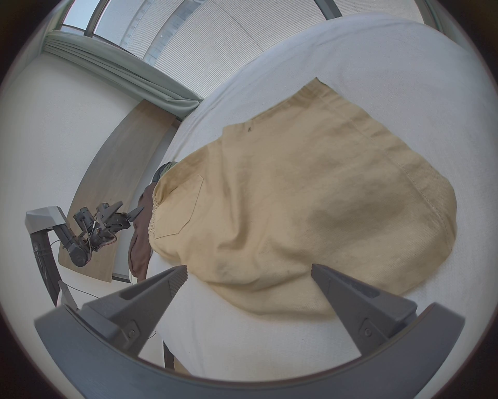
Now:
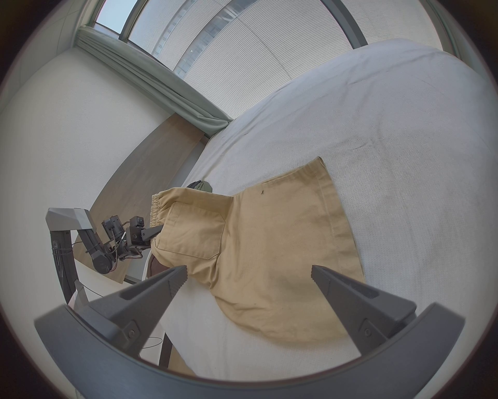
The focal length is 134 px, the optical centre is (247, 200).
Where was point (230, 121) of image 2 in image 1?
[201, 100]
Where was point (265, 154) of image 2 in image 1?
[228, 121]
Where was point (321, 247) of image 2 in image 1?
[279, 197]
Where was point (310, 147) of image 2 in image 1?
[269, 103]
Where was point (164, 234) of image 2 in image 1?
moved
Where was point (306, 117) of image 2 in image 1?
[270, 79]
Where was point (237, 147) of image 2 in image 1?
[204, 122]
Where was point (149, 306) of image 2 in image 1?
on the gripper
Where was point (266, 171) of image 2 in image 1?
hidden
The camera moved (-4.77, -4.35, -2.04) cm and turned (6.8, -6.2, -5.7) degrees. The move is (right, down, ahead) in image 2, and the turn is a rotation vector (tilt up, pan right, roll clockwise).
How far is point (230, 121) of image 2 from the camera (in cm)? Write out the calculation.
Same point in image 1: (201, 100)
Lens distortion: too large to triangulate
Estimated depth ≈ 116.5 cm
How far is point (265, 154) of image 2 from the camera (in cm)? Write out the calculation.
Same point in image 1: (228, 121)
Lens distortion: too large to triangulate
Estimated depth ≈ 37.4 cm
